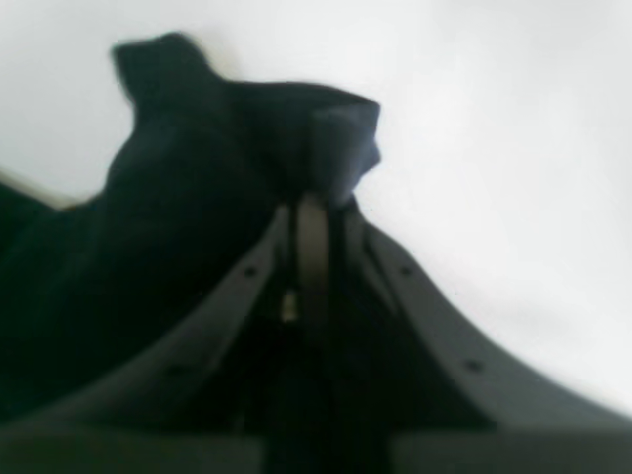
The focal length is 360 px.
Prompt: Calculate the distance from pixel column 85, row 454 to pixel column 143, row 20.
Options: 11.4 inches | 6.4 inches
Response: 6.4 inches

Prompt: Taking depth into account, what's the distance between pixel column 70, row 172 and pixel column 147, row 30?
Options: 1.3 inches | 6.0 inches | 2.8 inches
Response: 2.8 inches

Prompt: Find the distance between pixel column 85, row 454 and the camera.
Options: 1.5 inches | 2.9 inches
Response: 1.5 inches

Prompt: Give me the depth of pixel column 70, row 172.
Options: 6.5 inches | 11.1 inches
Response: 6.5 inches

